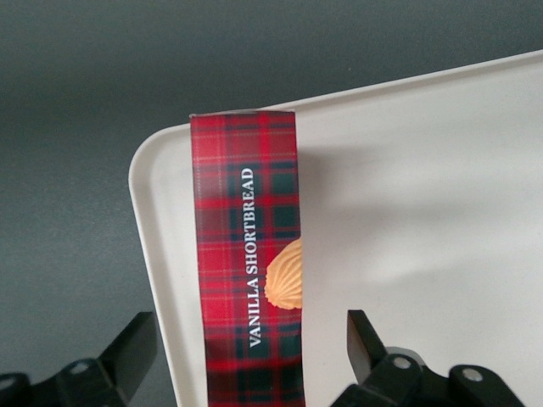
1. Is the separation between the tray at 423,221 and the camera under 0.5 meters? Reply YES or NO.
YES
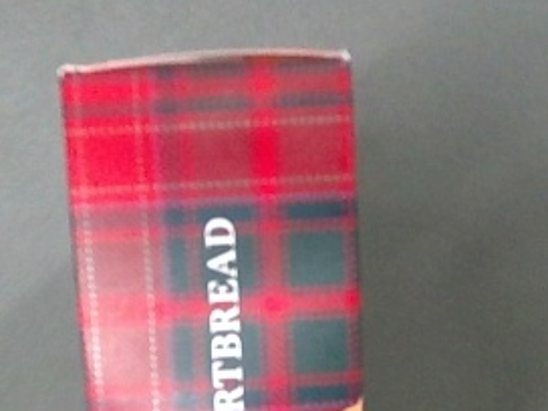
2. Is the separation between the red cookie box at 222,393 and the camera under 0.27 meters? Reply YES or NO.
YES
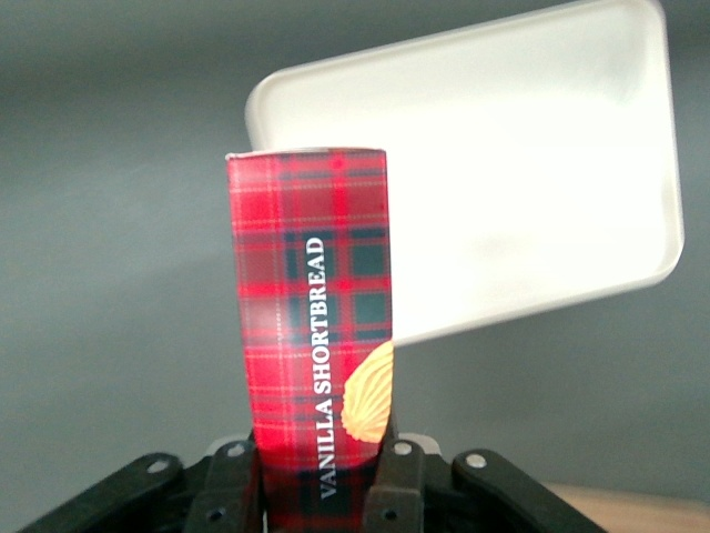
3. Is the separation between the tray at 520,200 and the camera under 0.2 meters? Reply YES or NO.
NO
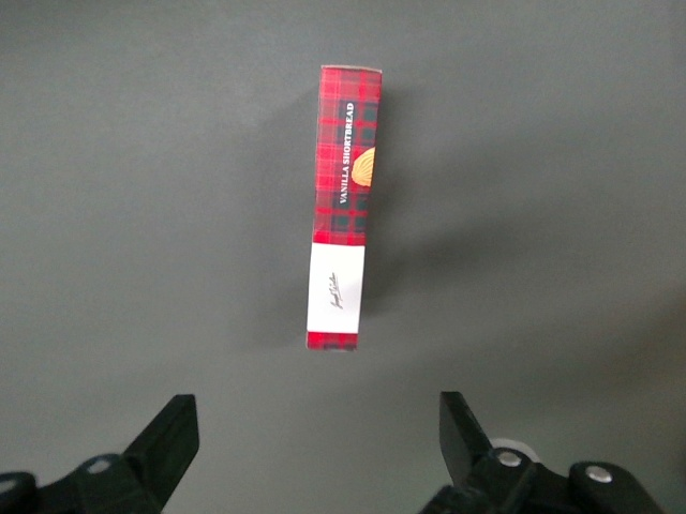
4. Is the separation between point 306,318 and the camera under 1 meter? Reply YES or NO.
YES
